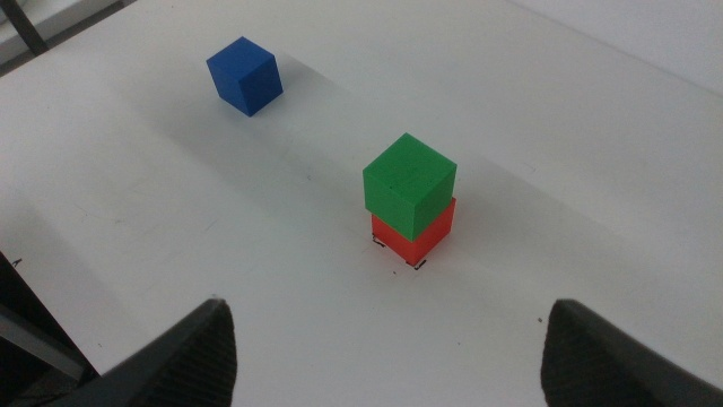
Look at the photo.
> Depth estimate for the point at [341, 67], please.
58.6 centimetres
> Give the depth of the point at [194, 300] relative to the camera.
43.8 centimetres
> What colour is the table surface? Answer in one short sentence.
The table surface is white or light grey.
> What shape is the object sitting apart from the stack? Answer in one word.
Cube
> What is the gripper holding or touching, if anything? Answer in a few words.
Nothing, it is empty.
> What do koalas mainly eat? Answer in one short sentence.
Koalas mainly eat eucalyptus leaves.
